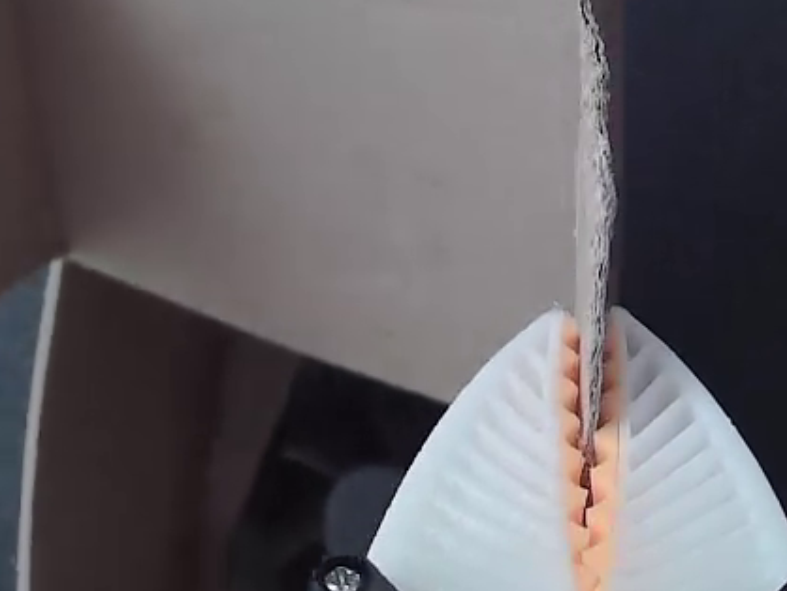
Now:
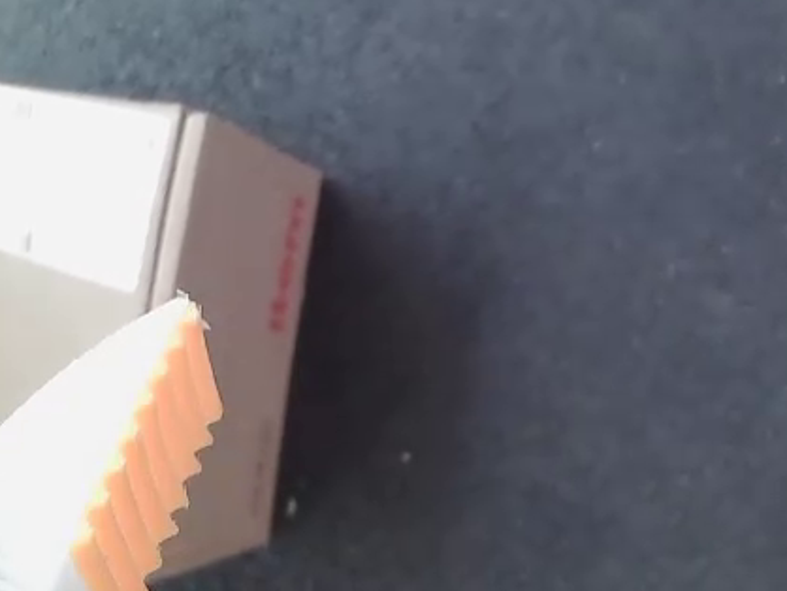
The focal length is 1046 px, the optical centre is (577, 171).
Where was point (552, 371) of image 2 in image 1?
out of view
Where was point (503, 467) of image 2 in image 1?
out of view
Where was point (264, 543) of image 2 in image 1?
out of view
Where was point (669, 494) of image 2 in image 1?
out of view
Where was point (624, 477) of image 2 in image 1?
out of view
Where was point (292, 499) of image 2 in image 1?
out of view
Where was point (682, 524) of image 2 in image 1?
out of view
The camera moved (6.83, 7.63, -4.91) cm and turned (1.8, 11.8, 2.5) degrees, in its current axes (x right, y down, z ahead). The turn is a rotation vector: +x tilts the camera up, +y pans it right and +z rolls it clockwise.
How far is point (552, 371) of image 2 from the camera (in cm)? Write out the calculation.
Match in image 1: out of view, so can't triangulate
Depth by eye ≈ 31.1 cm
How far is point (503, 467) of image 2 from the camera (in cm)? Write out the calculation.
Match in image 1: out of view, so can't triangulate
Depth by eye ≈ 30.7 cm
